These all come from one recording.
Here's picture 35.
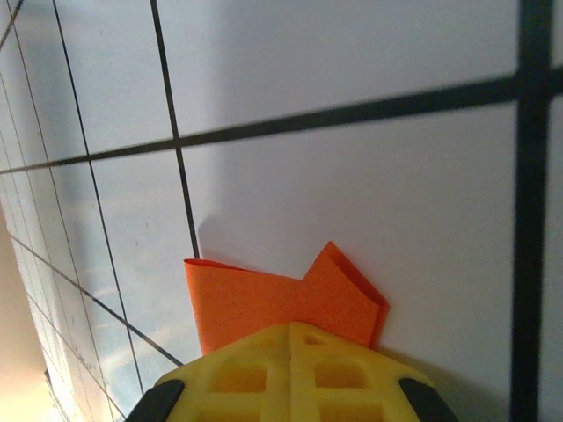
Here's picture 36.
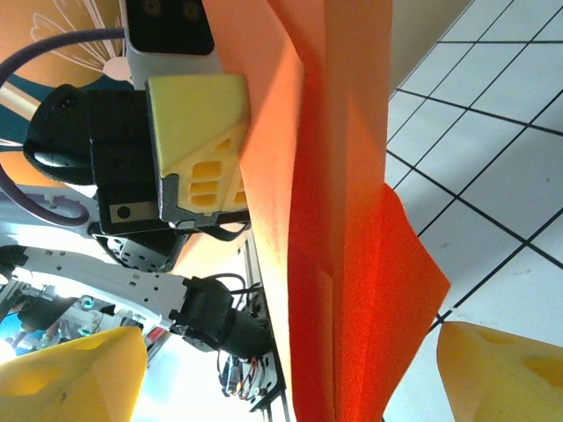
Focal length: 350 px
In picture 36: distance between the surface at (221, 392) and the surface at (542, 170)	53 cm
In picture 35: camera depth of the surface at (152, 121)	13 cm
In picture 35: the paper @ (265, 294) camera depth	10 cm
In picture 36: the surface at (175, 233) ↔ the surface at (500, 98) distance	40 cm
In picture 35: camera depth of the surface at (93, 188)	19 cm
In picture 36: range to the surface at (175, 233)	28 cm
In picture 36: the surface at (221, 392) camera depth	56 cm
